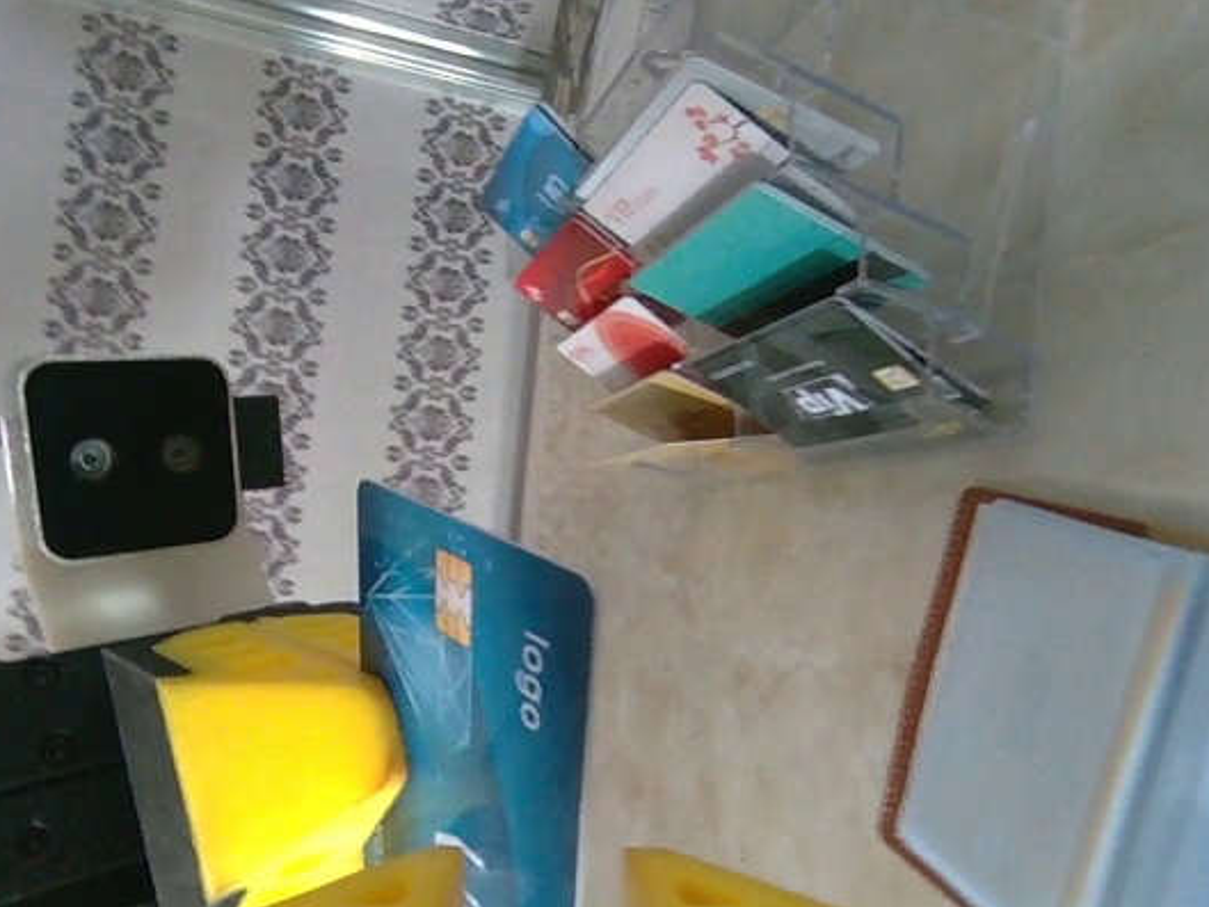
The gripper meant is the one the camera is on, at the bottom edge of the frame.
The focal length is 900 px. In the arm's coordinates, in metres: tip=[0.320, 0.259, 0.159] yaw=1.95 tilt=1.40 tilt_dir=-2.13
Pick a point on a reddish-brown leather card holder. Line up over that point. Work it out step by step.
Reddish-brown leather card holder: pixel (1089, 748)
Going straight down, the gripper lands: right of the image
Gap right in the image ≈ -0.051 m
Gap up in the image ≈ 0.037 m
Image right, in the arm's axes = (cos(yaw), sin(yaw)) = (cos(1.95), sin(1.95)) = (-0.370, 0.929)
Image up, in the arm's axes = (-sin(yaw), cos(yaw)) = (-0.929, -0.370)
Move = gap right × image right + gap up × image up = -0.051 × (-0.370, 0.929) + 0.037 × (-0.929, -0.370) = (-0.016, -0.061) m
New position = tip + move = (0.320, 0.259) + (-0.016, -0.061) = (0.304, 0.198) m
Distance to move = √((-0.016)² + (-0.061)²) = 0.063 m
Lined up already (within 0.02 m)? 0.063 ≥ 0.02, so no
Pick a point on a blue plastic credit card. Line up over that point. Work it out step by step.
Blue plastic credit card: pixel (506, 704)
Going straight down, the gripper lands: right of the image
Gap right in the image ≈ -0.005 m
Gap up in the image ≈ 0.022 m
Image right, in the arm's axes = (cos(yaw), sin(yaw)) = (cos(1.95), sin(1.95)) = (-0.370, 0.929)
Image up, in the arm's axes = (-sin(yaw), cos(yaw)) = (-0.929, -0.370)
Move = gap right × image right + gap up × image up = -0.005 × (-0.370, 0.929) + 0.022 × (-0.929, -0.370) = (-0.019, -0.013) m
New position = tip + move = (0.320, 0.259) + (-0.019, -0.013) = (0.301, 0.246) m
Distance to move = √((-0.019)² + (-0.013)²) = 0.023 m
Lined up already (within 0.02 m)? 0.023 ≥ 0.02, so no
